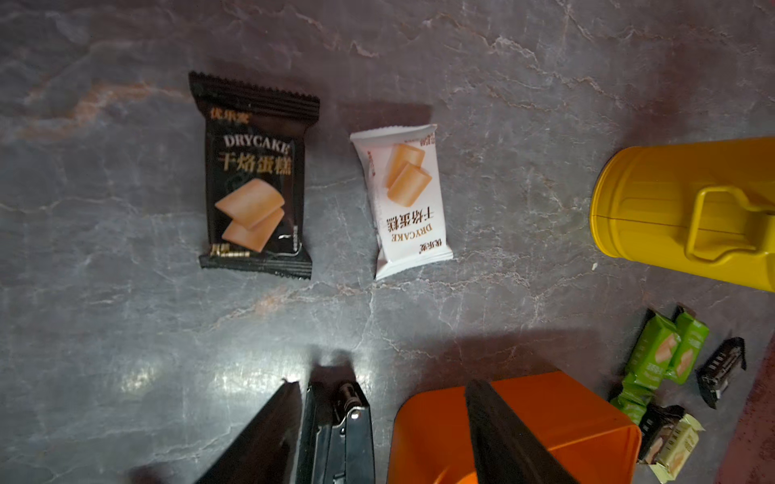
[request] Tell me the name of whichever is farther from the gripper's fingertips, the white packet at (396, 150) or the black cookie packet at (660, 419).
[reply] The black cookie packet.
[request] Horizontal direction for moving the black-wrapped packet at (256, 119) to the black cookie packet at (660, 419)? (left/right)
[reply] Right.
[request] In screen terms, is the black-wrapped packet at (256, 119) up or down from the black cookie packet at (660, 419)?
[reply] Up.
